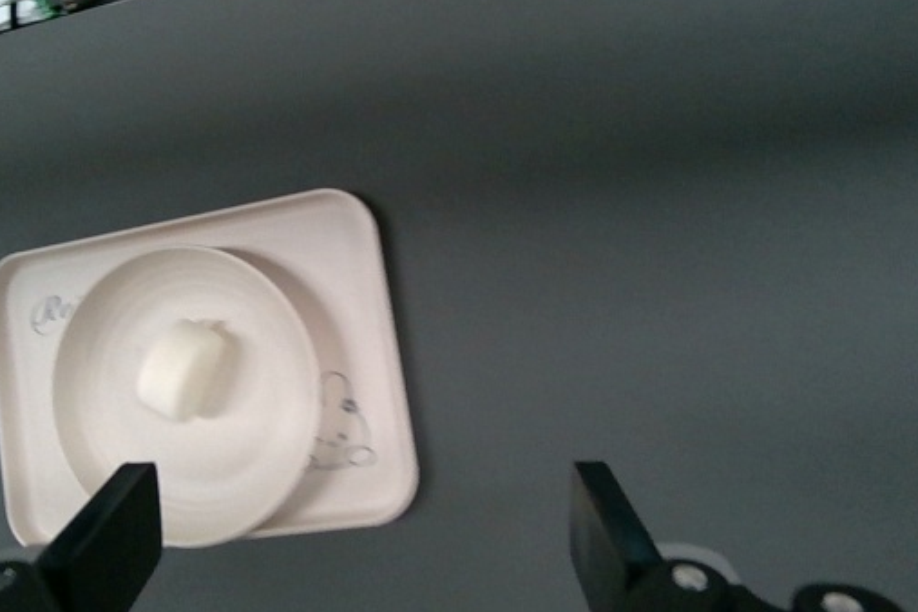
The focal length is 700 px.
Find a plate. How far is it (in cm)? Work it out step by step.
Pixel: (230, 462)
Endpoints: (70, 319), (307, 462)
Size in the image = √((307 − 70)² + (462 − 319)²) = 277 px
Real size ≈ 19.5 cm
Distance = focal length × real size ÷ size in the image = 700 × 19.5 ÷ 277 = 49.3 cm
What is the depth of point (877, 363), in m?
0.404
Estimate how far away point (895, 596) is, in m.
0.397
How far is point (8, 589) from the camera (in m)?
0.106
